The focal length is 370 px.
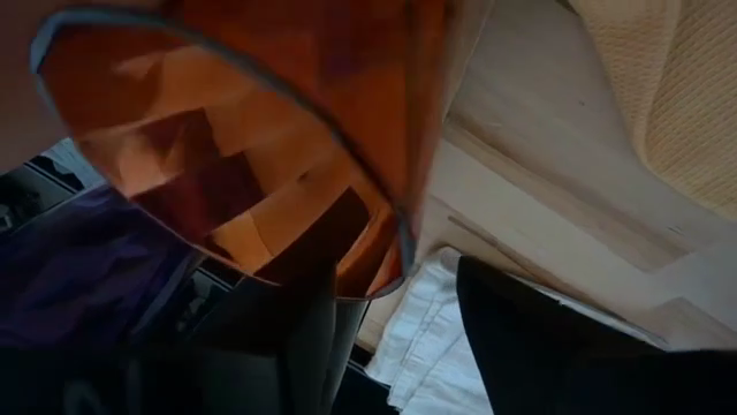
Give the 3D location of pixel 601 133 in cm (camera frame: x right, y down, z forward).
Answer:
(12.8, -4.3, 20.5)

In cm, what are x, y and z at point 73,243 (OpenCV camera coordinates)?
(-13.7, 1.5, 16.9)

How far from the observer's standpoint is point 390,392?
0.420 meters

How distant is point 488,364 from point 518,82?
0.547ft

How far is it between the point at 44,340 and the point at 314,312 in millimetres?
141

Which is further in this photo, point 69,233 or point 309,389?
point 69,233

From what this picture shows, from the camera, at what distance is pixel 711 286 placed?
244mm

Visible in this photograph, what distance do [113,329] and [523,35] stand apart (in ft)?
0.787

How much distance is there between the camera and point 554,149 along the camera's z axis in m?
0.220

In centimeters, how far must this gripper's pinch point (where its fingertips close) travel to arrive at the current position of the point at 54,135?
13.3

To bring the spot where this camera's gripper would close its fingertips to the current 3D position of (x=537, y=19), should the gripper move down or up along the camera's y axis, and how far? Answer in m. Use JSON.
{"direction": "up", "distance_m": 0.113}

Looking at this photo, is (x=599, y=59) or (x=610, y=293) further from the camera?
(x=610, y=293)

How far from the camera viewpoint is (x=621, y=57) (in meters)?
0.168

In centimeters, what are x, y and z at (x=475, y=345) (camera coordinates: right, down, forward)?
(2.6, 3.4, 9.3)

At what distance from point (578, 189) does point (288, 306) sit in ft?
0.713

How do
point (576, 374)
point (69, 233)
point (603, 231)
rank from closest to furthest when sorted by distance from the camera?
1. point (576, 374)
2. point (69, 233)
3. point (603, 231)

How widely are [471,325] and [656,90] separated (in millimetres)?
158

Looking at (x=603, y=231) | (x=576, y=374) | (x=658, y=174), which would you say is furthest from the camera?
(x=603, y=231)

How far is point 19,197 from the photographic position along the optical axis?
98.78 inches

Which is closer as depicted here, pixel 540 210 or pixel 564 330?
pixel 564 330

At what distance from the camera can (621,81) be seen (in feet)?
0.581

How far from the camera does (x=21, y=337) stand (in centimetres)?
14.3

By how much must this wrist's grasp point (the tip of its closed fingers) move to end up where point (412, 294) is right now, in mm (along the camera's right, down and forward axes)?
(27, 55, 222)

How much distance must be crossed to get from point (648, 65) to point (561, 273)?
0.522 feet

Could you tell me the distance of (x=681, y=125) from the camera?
18.0 centimetres

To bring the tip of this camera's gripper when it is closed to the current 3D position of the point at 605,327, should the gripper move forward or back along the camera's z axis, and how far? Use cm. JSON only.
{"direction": "back", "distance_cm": 4.5}

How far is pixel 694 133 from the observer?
0.180 meters
